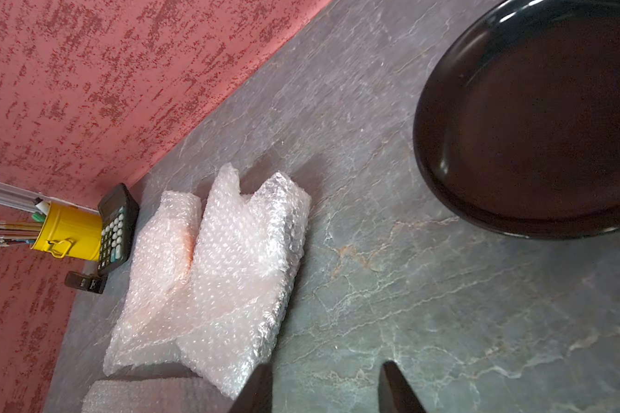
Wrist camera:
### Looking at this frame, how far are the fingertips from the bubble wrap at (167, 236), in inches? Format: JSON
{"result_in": 13.2}

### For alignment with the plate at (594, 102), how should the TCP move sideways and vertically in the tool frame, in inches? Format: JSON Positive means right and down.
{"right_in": 5.6, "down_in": -2.4}

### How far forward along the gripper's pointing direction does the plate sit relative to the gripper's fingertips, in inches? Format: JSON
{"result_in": 4.1}

